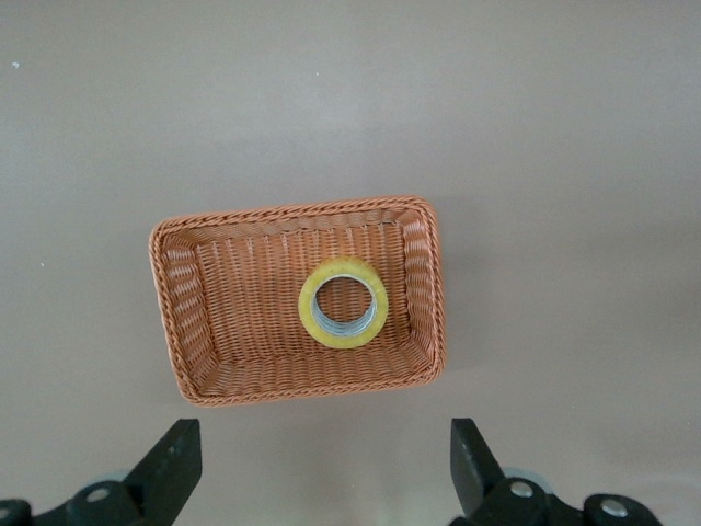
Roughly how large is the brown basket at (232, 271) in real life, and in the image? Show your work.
Actual span: about 34.1 cm
Opposite edges: (162, 314), (441, 287)
Span in the image = sqrt((441 - 162)^2 + (314 - 287)^2) = 280 px
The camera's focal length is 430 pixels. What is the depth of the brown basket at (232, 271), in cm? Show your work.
Distance = focal length * actual span / span in the image = 430 * 34.1 / 280 = 52.4 cm
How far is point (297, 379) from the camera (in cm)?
55.7
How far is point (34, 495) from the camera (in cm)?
62.1
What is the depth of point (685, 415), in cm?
64.3
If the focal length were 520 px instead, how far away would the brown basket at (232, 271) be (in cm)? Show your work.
Distance = focal length * actual span / span in the image = 520 * 34.1 / 280 = 63.3 cm
